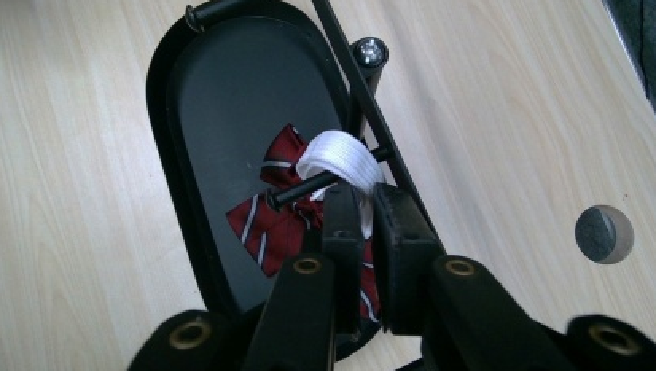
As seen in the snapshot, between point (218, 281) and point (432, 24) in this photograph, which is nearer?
point (218, 281)

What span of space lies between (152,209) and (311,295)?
0.887ft

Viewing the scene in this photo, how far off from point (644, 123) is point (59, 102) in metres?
0.508

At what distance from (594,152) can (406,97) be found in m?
0.167

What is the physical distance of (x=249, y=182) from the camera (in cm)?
28.9

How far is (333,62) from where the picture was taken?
0.942 feet

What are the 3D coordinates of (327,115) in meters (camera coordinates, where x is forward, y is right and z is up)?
(0.294, -0.001, 0.059)

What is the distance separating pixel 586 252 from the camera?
284 mm

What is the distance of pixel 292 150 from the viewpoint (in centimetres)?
29.0

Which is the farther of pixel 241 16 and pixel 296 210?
pixel 241 16

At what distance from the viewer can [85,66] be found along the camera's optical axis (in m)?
0.304

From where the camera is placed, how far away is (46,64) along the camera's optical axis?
0.304 meters

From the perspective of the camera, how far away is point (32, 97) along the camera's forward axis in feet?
0.988

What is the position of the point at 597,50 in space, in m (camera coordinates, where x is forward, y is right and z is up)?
(0.302, 0.238, 0.119)

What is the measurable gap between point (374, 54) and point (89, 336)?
1.032ft

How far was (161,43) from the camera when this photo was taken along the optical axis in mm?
288

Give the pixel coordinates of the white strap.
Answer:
[339,158]
